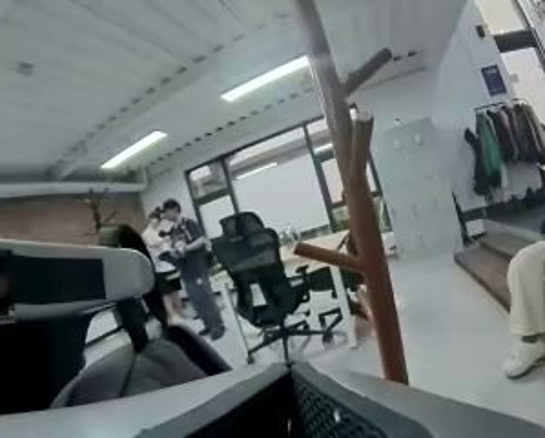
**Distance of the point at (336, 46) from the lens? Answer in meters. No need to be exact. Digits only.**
3.0

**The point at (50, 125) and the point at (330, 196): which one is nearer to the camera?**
point at (50, 125)

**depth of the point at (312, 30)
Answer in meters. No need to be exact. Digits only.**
0.3

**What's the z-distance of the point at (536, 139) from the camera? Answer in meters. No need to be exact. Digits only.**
2.5

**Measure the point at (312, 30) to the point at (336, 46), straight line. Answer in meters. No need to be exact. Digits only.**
3.3

